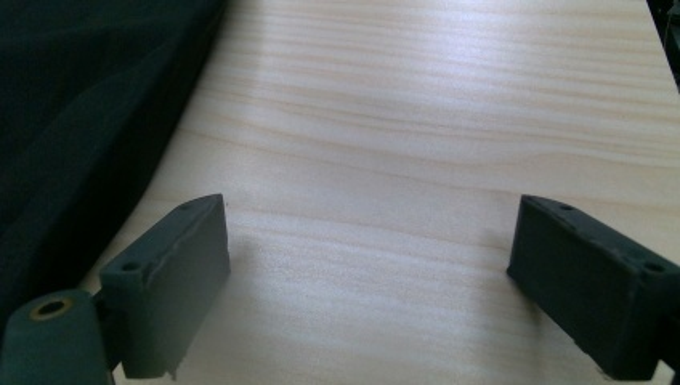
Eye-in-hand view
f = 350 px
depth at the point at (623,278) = 2.4 inches.
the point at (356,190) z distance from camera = 4.7 inches.
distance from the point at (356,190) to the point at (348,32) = 3.1 inches.
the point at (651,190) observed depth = 4.7 inches.
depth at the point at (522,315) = 3.9 inches.
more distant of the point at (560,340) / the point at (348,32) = The point at (348,32).
